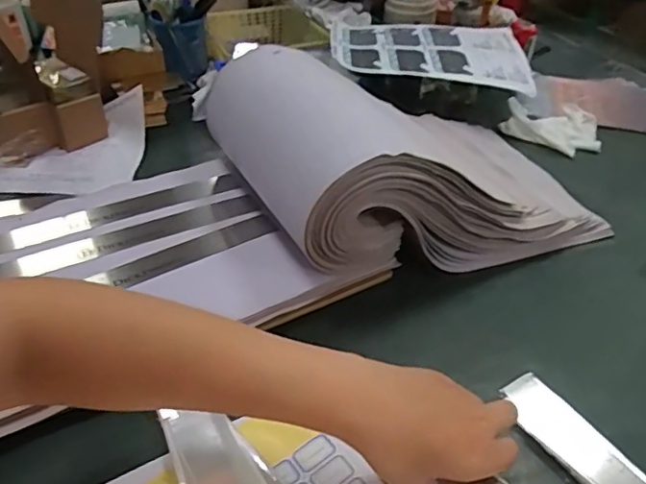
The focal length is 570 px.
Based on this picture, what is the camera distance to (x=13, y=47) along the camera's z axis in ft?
2.094

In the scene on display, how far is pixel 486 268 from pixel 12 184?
56.6 centimetres

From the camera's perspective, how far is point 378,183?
0.468 m

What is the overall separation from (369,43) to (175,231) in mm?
455

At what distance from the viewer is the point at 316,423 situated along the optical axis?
1.061ft

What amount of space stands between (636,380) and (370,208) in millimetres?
278

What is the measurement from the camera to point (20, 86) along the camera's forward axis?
778mm

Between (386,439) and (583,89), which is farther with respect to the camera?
(583,89)

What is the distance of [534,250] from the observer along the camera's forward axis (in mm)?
607

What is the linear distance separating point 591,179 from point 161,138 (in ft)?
1.899

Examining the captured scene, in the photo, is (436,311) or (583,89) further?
(583,89)

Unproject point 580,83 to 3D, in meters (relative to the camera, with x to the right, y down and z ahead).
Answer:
(0.446, -0.276, 0.981)

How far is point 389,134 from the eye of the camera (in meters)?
0.645

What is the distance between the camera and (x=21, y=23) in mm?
875

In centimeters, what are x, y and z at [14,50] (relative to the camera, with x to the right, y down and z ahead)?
(-34.9, -21.7, 64.1)

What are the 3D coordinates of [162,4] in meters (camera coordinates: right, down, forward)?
(-0.244, -0.363, 0.863)

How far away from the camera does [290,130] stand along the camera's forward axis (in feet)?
2.066

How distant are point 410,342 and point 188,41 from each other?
0.637 metres

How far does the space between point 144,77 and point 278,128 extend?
371mm

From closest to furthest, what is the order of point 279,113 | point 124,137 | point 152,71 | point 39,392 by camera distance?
point 39,392, point 279,113, point 124,137, point 152,71

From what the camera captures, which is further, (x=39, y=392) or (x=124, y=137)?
(x=124, y=137)

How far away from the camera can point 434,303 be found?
55.5 centimetres

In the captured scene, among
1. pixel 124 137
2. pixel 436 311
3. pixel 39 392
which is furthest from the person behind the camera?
pixel 124 137
